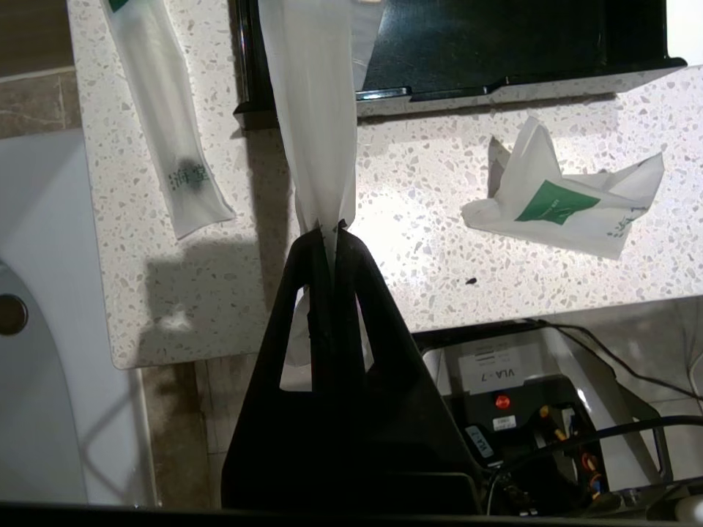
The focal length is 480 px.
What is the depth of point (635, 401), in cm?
90.8
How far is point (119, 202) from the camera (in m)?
0.279
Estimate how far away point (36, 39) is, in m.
0.522
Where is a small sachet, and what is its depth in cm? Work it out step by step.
Pixel: (559, 201)
Edge pixels: (503, 173), (645, 212)
Size in the image = sqrt((645 - 503)**2 + (212 - 173)**2) = 147 px
Real size ~ 7.1 cm
Depth = focal length * real size / size in the image = 480 * 7.1 / 147 = 23.2 cm
